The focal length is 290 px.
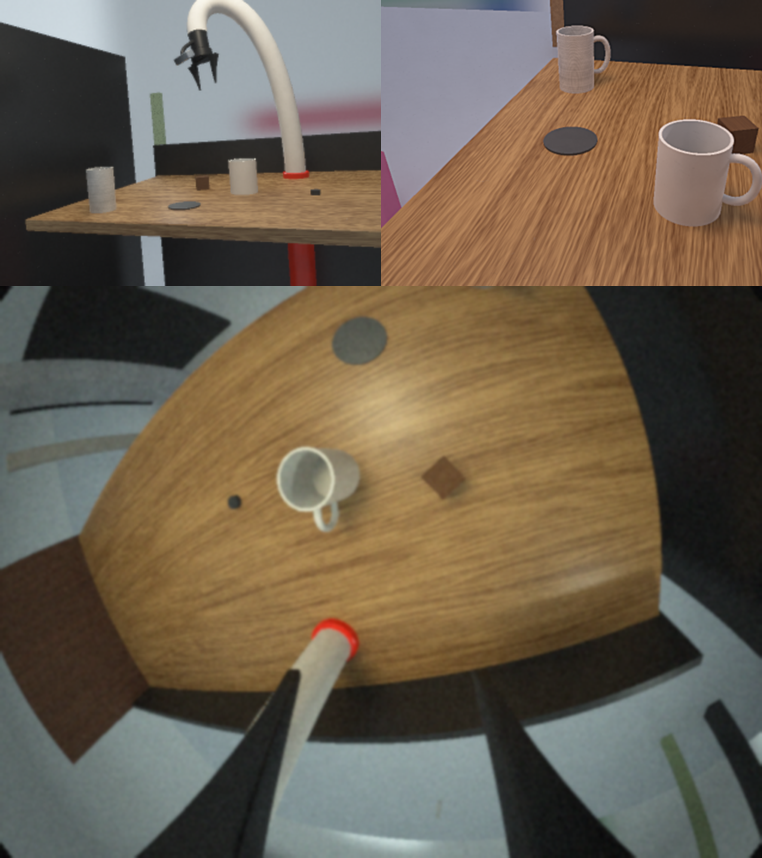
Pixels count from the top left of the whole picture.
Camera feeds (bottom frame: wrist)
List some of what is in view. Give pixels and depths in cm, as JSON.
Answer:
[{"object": "coaster", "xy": [359, 339], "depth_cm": 33.2}, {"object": "cap", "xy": [233, 502], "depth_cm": 47.1}, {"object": "cube", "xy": [444, 477], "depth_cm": 34.9}, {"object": "mug", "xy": [314, 480], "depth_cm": 43.0}]

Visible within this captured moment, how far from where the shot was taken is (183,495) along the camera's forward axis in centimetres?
51.2

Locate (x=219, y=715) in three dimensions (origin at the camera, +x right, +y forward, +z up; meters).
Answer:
(-0.418, 0.606, -0.372)

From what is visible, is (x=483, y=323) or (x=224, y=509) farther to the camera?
(x=224, y=509)

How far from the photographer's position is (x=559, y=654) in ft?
1.378

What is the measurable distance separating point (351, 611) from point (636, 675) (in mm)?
487

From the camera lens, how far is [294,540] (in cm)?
48.2

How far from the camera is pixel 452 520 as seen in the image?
0.407 meters

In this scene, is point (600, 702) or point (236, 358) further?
point (236, 358)

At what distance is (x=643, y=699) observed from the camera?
130.3cm

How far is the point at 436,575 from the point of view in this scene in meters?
0.444

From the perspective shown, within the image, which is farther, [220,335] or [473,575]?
[220,335]

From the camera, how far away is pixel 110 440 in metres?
1.057

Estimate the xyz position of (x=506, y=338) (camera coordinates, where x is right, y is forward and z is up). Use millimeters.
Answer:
(177, 287, 327)

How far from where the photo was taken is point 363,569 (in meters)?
0.470

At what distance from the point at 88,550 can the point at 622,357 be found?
1.772m

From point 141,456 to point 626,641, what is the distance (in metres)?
1.107

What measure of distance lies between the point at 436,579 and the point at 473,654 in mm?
157
